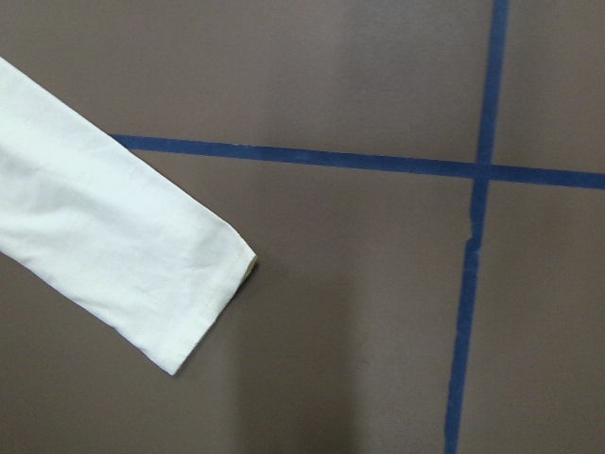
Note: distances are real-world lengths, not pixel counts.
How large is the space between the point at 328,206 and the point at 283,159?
1.77 inches

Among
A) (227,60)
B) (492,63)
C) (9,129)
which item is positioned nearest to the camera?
(492,63)

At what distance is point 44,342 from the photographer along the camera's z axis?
1.105ft

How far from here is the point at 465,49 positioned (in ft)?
0.909

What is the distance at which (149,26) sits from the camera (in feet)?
1.021

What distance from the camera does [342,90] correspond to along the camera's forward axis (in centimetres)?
29.1

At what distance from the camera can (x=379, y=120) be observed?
0.945ft

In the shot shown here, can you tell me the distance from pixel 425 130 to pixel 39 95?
0.925 feet

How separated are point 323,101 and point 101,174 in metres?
0.170

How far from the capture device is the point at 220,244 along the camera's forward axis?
1.007ft

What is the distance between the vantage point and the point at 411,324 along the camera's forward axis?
0.953 feet

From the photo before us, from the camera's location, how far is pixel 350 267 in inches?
11.63

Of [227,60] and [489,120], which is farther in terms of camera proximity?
[227,60]

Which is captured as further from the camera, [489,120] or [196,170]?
[196,170]

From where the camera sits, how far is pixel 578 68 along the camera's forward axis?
267 mm

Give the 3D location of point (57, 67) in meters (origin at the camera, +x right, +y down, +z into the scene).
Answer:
(-0.183, -0.117, 0.324)

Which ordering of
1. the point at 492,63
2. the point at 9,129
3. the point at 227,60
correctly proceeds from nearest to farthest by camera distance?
1. the point at 492,63
2. the point at 227,60
3. the point at 9,129

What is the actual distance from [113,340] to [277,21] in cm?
25.8

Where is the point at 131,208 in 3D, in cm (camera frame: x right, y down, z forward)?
(-12.4, -1.2, 31.5)

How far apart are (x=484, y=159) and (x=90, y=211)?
0.277m

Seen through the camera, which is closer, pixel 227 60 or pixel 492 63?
pixel 492 63

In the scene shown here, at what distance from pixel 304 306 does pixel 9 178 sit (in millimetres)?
243

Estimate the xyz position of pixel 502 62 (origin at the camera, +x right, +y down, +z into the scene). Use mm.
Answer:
(125, -102, 274)
